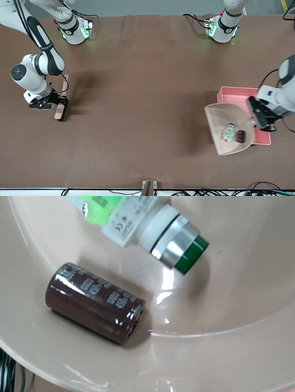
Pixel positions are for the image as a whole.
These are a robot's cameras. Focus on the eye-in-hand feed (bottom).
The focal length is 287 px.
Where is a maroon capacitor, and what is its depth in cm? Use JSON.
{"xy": [95, 303], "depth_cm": 16.9}
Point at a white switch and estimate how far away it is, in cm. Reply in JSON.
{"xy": [135, 210], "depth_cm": 16.5}
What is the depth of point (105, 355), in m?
0.166
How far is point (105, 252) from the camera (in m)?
0.180
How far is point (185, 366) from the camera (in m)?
0.172
